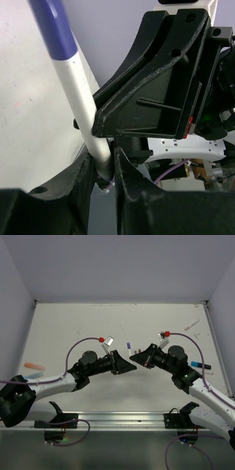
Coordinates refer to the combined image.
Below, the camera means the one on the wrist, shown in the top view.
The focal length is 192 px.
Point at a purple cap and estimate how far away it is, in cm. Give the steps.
Position in the image: (53, 25)
Opposite edges: (41, 32), (67, 21)
Size in pixels = √((67 - 41)² + (32 - 21)²) = 28 px
True size ≈ 1.1 cm
Distance from the camera = focal length × true size / size in pixels = 192 × 1.1 / 28 = 7.5 cm
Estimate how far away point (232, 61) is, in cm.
19.1
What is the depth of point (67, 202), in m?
0.07
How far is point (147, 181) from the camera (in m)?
0.08
